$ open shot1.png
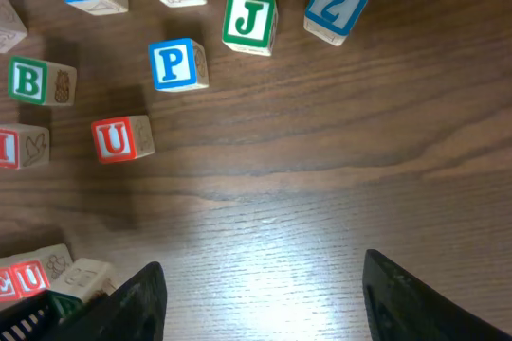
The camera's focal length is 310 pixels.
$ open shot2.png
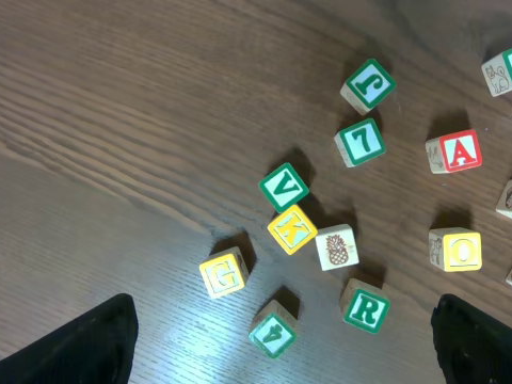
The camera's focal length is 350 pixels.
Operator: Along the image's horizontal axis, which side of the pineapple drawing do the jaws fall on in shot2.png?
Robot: left
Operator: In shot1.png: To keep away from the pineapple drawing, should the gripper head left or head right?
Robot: right
